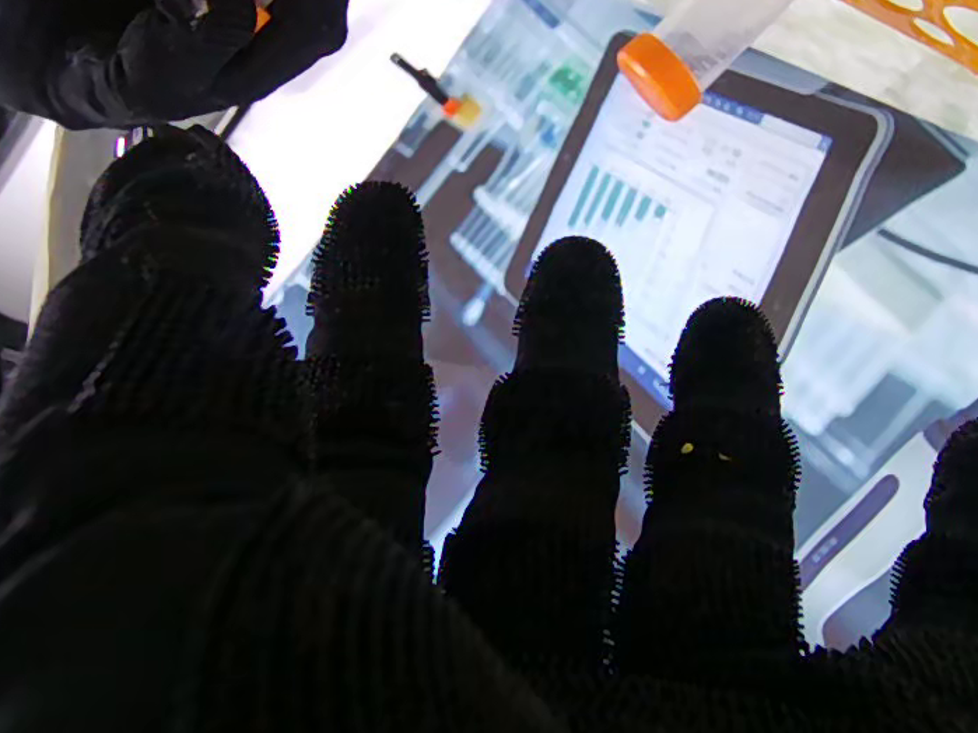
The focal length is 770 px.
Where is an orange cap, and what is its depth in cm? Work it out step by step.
Pixel: (652, 67)
Endpoints: (629, 42), (690, 110)
Size in pixels = √((690 − 629)² + (110 − 42)²) = 91 px
True size ≈ 3.3 cm
Distance = focal length × true size ÷ size in pixels = 770 × 3.3 ÷ 91 = 27.9 cm
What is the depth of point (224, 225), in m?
0.085
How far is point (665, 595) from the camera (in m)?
0.107
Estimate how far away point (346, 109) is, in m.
1.256
